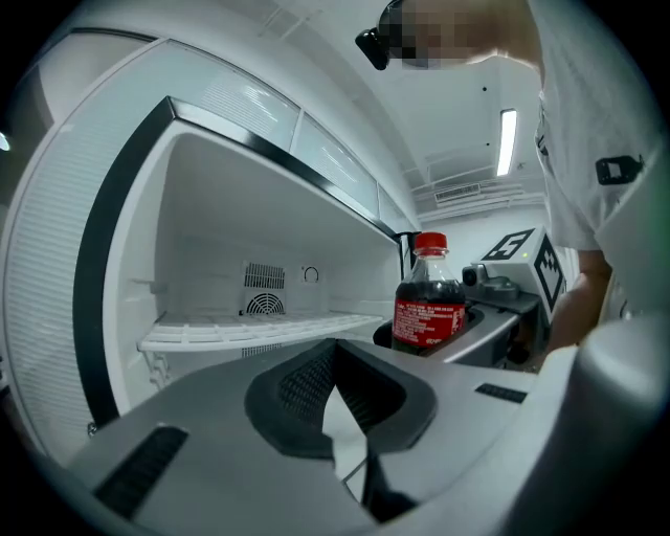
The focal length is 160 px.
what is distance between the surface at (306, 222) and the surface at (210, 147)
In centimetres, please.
Close to 15.0 cm.
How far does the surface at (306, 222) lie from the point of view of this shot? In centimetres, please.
22.1 cm.
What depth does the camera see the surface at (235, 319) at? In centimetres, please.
The depth is 21.8 cm.
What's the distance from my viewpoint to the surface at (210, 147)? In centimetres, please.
Somewhere near 8.4 cm.
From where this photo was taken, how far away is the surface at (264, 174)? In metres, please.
The camera is 0.122 m from the surface at (264, 174).
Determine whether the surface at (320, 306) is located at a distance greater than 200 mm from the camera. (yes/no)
yes
